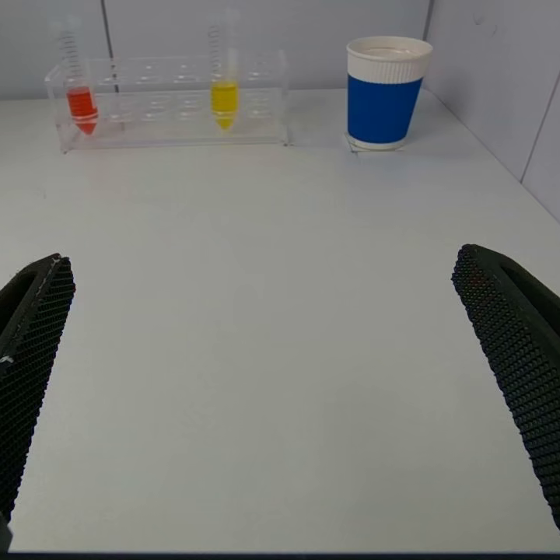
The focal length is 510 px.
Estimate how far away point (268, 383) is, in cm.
27.5
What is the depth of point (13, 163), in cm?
50.8
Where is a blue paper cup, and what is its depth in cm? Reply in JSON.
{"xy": [388, 59], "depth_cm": 44.0}
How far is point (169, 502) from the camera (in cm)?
22.3
